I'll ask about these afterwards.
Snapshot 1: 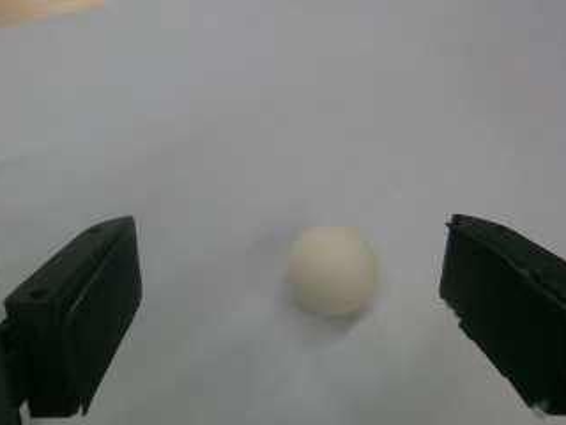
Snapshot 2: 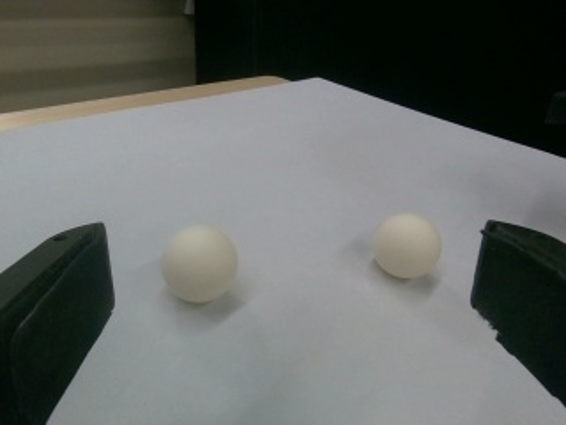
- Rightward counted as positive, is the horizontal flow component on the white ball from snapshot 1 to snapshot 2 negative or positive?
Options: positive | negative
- negative
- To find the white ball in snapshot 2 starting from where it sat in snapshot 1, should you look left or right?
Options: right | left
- left
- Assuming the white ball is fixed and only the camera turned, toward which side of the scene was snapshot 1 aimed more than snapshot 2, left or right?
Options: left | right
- left
